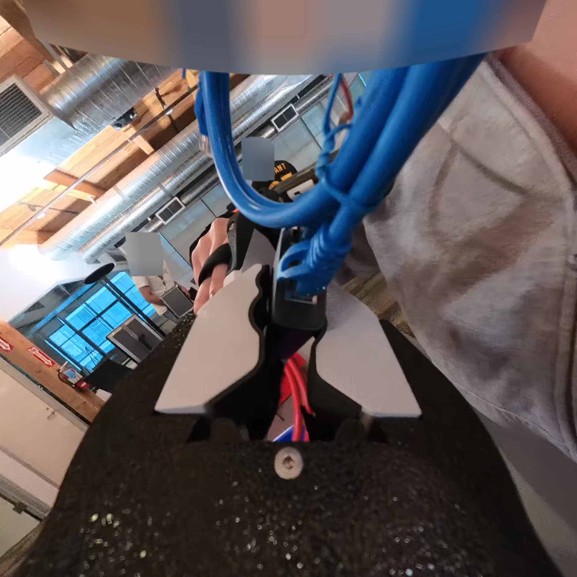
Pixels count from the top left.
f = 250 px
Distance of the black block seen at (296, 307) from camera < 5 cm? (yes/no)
no
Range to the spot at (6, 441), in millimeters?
3174 mm
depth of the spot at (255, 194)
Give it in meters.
0.085 m
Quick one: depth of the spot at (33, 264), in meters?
3.858 m
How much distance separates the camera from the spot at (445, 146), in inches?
6.1 in
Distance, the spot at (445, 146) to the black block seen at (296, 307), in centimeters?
15.1 cm
